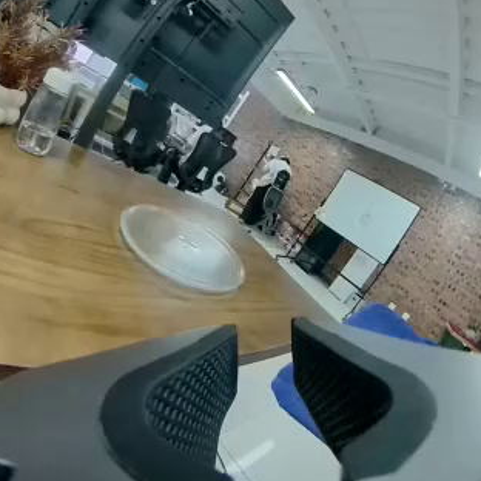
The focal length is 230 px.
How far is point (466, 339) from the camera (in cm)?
204.9
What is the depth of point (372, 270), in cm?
315.6
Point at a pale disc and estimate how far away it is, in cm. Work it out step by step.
Position in the image: (181, 247)
Edge pixels: (120, 219), (243, 280)
Span in the image = √((243 − 120)² + (280 − 219)²) = 137 px
True span ≈ 24.8 cm
Distance = focal length × true span / span in the image = 230 × 24.8 / 137 = 41.6 cm
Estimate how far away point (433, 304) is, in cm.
275.0
